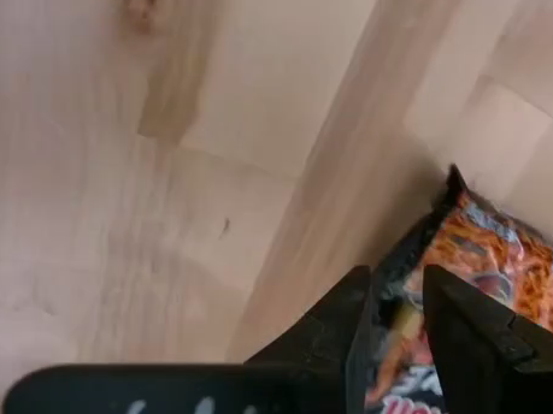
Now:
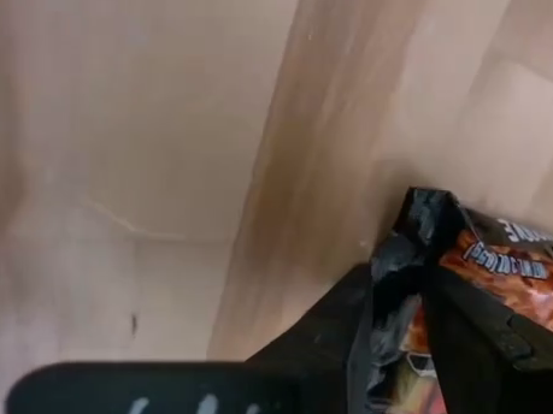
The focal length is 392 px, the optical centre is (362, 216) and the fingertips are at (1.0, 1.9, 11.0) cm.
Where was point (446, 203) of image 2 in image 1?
[451, 172]
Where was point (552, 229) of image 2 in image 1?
[528, 219]
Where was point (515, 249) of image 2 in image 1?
[497, 215]
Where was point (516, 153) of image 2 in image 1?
[500, 150]
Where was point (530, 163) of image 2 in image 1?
[511, 162]
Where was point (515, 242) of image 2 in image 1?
[498, 212]
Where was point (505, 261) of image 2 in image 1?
[489, 222]
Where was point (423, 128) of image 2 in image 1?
[434, 120]
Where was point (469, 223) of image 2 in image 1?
[466, 190]
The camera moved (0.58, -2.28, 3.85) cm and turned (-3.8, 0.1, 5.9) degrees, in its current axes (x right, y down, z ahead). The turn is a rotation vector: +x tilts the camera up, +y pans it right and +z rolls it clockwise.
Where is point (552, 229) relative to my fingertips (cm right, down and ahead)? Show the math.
In image 1: (528, 219)
Lens distortion: small
Corrected for the turn = (528, 219) rotated by (3.8, -0.1, -5.9) degrees = (526, 176)
Shift in y = 176 - 229 = -53 px
Pixels from centre = 176 - 216 = -40 px
Depth = (focal length × move down - pixels from centre × move ahead) / shift = (392 × (-2.28) - (-40) × 3.85) / (-53) = (-893.76 - (-154)) / (-53) = -739.76 / (-53) = 14.0 cm
Right of the camera = (x - centre x) × depth / focal length = (552 - 362) × 14.0 / 392 = 6.8 cm
Down from the camera = (y - centre y) × depth / focal length = (229 - 216) × 14.0 / 392 = 0.5 cm
Offset = (right, down, depth) - fingertips = (6.8, 0.5, 14.0) - (1.0, 1.9, 11.0) = (5.8, -1.4, 3.0) cm
Between the fingers? no
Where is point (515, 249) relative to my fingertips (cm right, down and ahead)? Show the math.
In image 1: (497, 215)
Lens distortion: small
Corrected for the turn = (497, 215) rotated by (3.8, -0.1, -5.9) degrees = (495, 175)
Shift in y = 175 - 249 = -74 px
Pixels from centre = 175 - 216 = -41 px
Depth = (focal length × move down - pixels from centre × move ahead) / shift = (392 × (-2.28) - (-41) × 3.85) / (-74) = (-893.76 - (-157.85)) / (-74) = -735.91 / (-74) = 9.9 cm
Right of the camera = (x - centre x) × depth / focal length = (515 - 362) × 9.9 / 392 = 3.9 cm
Down from the camera = (y - centre y) × depth / focal length = (249 - 216) × 9.9 / 392 = 0.8 cm
Offset = (right, down, depth) - fingertips = (3.9, 0.8, 9.9) - (1.0, 1.9, 11.0) = (2.9, -1.1, -1.1) cm
Between the fingers? maybe
